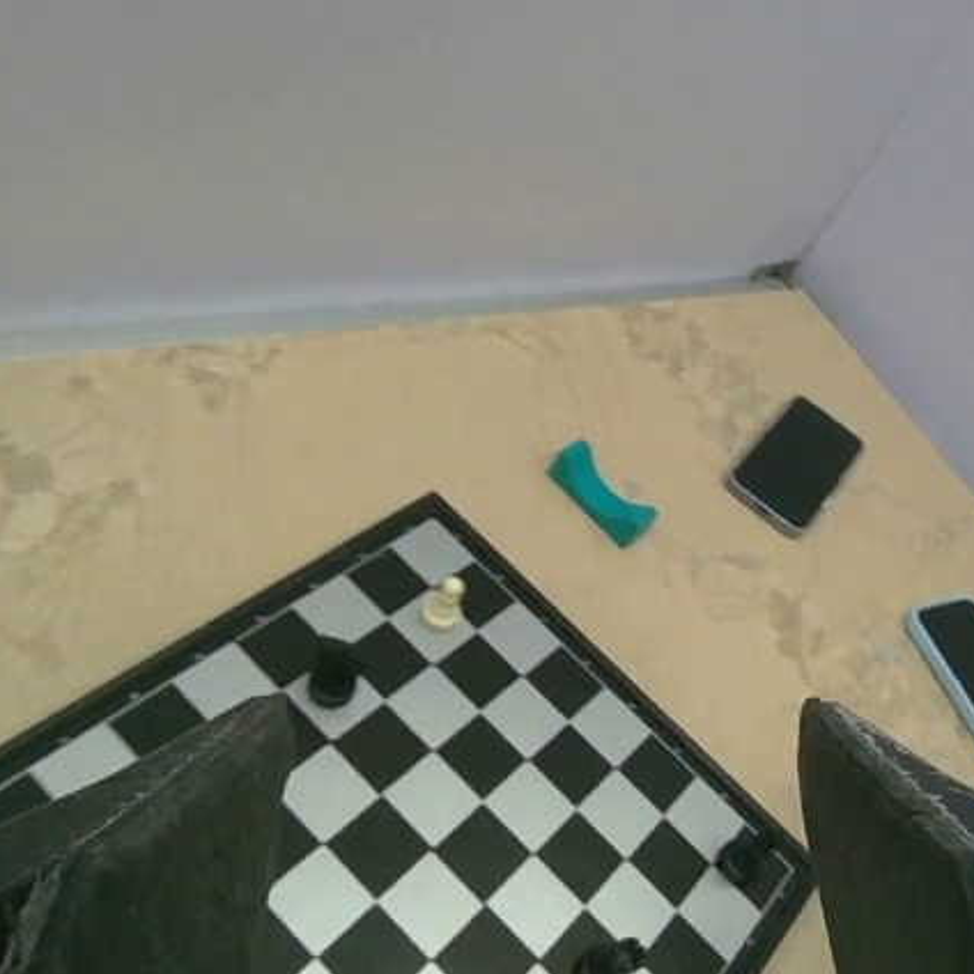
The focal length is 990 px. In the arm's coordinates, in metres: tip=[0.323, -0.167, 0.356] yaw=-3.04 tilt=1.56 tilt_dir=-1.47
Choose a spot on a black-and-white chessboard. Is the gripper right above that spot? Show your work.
Black-and-white chessboard: pixel (511, 814)
Spot straight below the gripper: below the picture
Gap right in the picture ≈ 0.085 m
Gap up in the picture ≈ 0.148 m
Picture right, in the arm's axes = (cos(yaw), sin(yaw)) = (cos(-3.04), sin(-3.04)) = (-0.995, -0.101)
Picture up, in the arm's axes = (-sin(yaw), cos(yaw)) = (0.101, -0.995)
Move = gap right * picture right + gap up * picture up = 0.085 * (-0.995, -0.101) + 0.148 * (0.101, -0.995) = (-0.070, -0.156) m
New position = tip + move = (0.323, -0.167) + (-0.070, -0.156) = (0.253, -0.323) m
Length of the move = sqrt((-0.070)^2 + (-0.156)^2) = 0.171 m
Lined up (within 0.02 m)? 0.171 >= 0.02, so no
